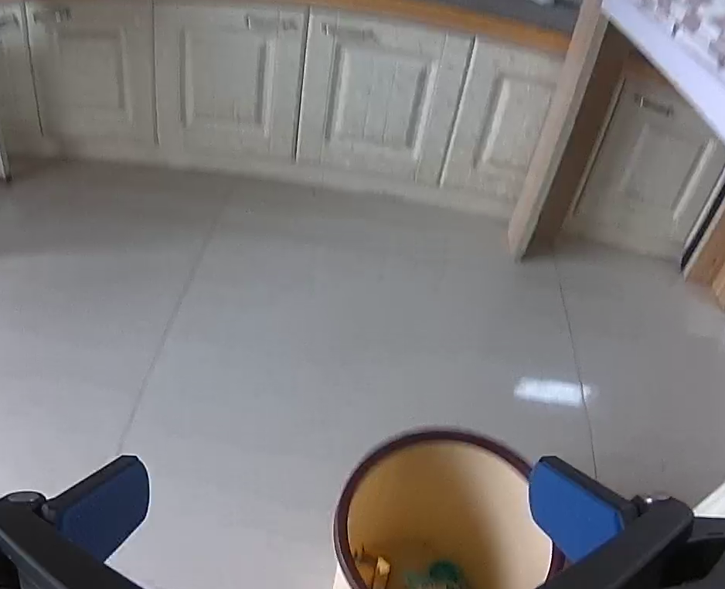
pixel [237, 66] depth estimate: 119.1 centimeters
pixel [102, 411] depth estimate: 86.1 centimeters
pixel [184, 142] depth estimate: 133.6 centimeters
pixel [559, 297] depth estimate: 123.0 centimeters
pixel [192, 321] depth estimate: 103.2 centimeters
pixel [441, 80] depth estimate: 117.4 centimeters
